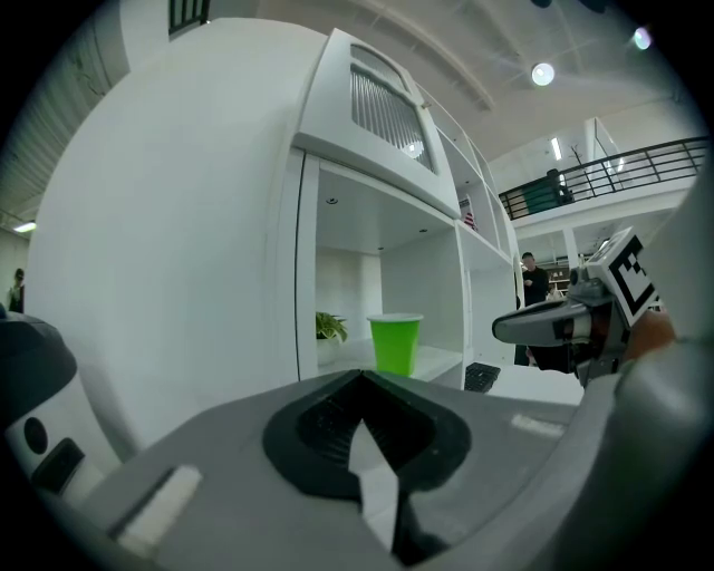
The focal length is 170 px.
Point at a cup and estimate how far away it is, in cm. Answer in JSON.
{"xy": [396, 342], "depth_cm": 18.3}
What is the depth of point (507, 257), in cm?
58.6
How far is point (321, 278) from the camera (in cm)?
45.2
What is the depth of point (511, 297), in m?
0.649
